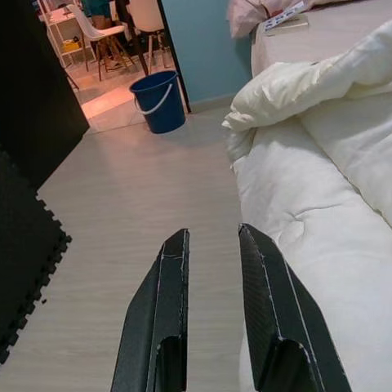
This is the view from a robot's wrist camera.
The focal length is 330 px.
Comparing the spot at pixel (260, 189) and the spot at pixel (19, 337), the more distant object is the spot at pixel (19, 337).
The 3D distance between the spot at pixel (380, 182) and the spot at pixel (260, 189) comes to 18.5 cm.
The camera sees the spot at pixel (315, 304) at a depth of 7.7 cm.
The real-world distance between the spot at pixel (280, 138) and the spot at pixel (315, 304) is approximately 48.8 cm.
In the comparison between the spot at pixel (280, 138) and the spot at pixel (380, 182), the closer to the camera is the spot at pixel (380, 182).
In the comparison between the spot at pixel (293, 361) and the spot at pixel (286, 101), the closer to the camera is the spot at pixel (293, 361).
